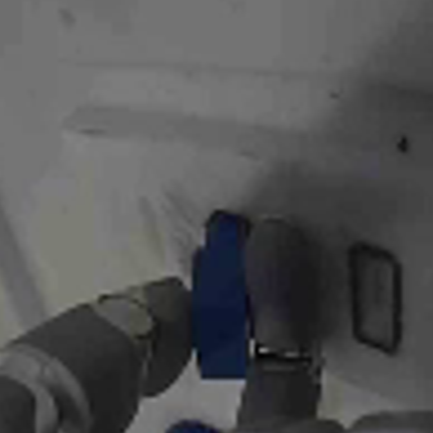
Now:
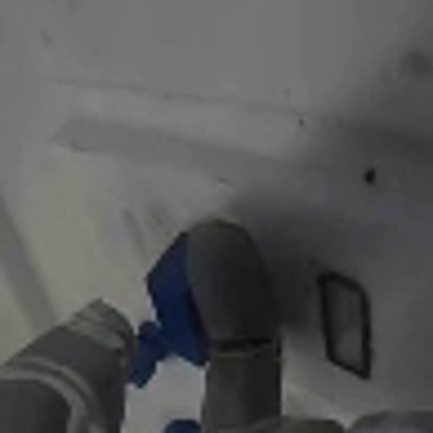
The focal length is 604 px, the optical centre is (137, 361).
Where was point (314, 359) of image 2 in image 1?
[340, 338]
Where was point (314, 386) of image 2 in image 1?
[339, 368]
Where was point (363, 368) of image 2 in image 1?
[391, 343]
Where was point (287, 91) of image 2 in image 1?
[326, 56]
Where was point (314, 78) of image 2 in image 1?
[355, 41]
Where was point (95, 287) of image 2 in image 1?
[99, 281]
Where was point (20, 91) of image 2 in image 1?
[26, 80]
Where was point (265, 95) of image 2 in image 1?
[302, 62]
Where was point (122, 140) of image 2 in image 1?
[139, 123]
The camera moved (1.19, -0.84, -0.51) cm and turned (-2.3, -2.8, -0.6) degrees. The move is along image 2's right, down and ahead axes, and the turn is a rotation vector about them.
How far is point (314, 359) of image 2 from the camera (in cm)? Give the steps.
In image 1: (340, 338)
Lens distortion: too large to triangulate
Depth ≈ 13.8 cm
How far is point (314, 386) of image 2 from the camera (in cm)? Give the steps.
In image 1: (339, 368)
Lens distortion: too large to triangulate
Depth ≈ 14.4 cm
